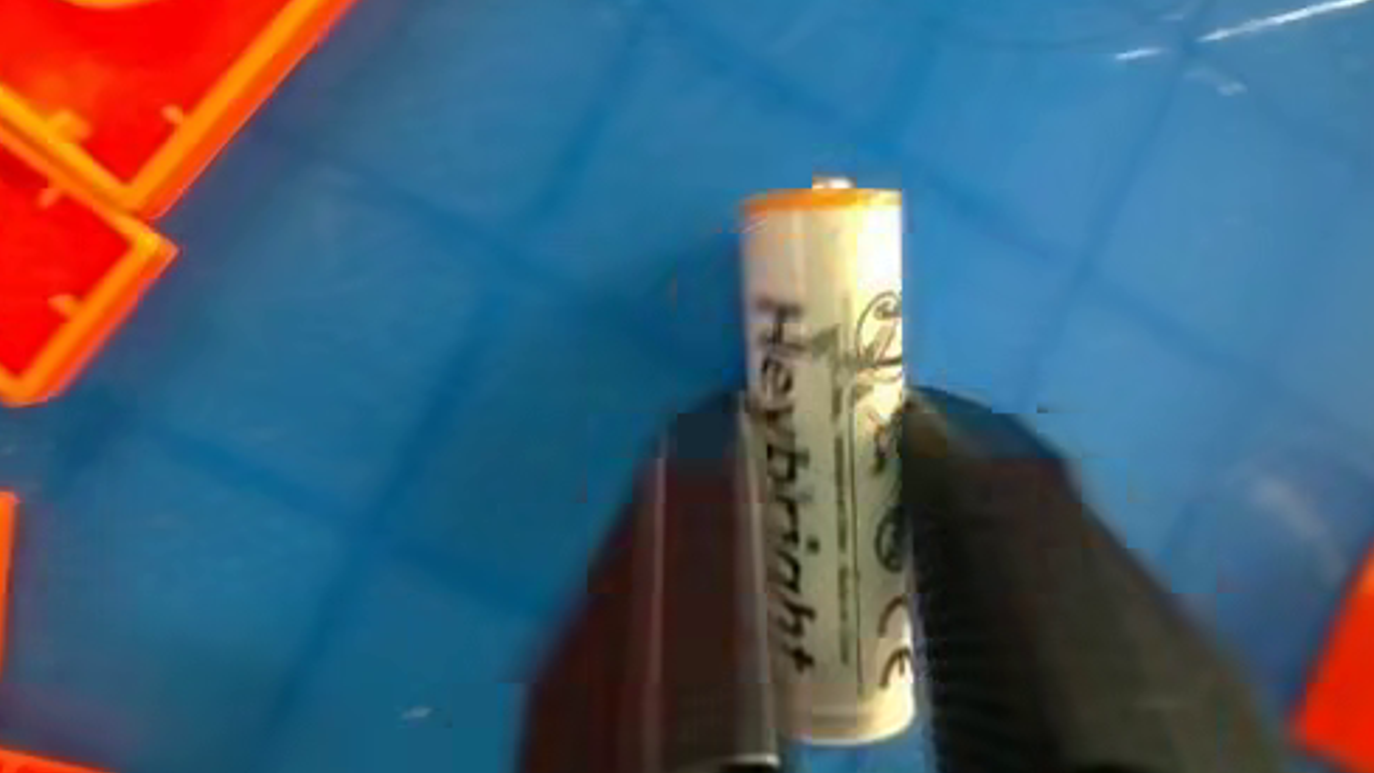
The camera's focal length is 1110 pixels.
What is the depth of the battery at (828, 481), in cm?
9.9
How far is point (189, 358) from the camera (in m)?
0.10
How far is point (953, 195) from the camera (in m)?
0.12
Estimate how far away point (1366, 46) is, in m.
0.13
